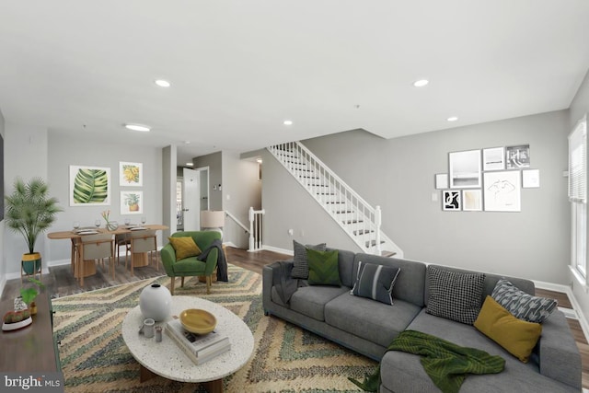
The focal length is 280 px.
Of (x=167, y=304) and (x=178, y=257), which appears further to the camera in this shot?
(x=178, y=257)

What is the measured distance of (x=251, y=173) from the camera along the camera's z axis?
7.75 metres

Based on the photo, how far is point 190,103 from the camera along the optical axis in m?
3.47

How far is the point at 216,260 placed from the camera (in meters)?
3.71

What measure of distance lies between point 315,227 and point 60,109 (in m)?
4.41

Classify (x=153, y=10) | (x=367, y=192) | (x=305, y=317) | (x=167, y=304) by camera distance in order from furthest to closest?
(x=367, y=192) → (x=305, y=317) → (x=167, y=304) → (x=153, y=10)

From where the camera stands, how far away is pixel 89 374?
2057mm

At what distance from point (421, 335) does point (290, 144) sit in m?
5.58

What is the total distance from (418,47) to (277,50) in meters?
1.12

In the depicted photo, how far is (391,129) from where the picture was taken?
184 inches

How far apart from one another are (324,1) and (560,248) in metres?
4.49

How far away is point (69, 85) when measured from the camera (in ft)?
9.37

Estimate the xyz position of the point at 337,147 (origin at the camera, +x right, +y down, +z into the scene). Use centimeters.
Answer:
(98, -112, 632)

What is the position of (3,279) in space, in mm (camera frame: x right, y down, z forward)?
(-4249, 1208, 4027)

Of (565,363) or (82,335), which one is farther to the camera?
(82,335)

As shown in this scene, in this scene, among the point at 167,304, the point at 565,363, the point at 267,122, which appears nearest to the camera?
the point at 565,363

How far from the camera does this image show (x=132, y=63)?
2418 millimetres

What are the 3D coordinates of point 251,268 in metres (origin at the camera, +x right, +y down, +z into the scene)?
(-0.78, 1.30, 5.02)

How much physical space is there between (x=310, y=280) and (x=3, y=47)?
3.25 metres

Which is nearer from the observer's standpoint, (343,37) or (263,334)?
(343,37)

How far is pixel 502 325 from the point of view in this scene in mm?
1716

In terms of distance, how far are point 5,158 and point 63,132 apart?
3.20 ft

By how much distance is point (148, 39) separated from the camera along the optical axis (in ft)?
6.76
